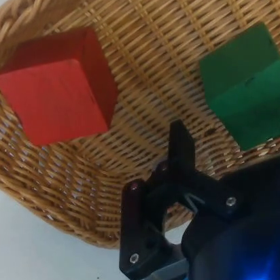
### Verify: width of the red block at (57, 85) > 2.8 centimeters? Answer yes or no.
Yes.

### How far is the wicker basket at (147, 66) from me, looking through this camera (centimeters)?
28.5

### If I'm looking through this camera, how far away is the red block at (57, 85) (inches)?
9.1

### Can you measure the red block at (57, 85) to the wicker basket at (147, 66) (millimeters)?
73

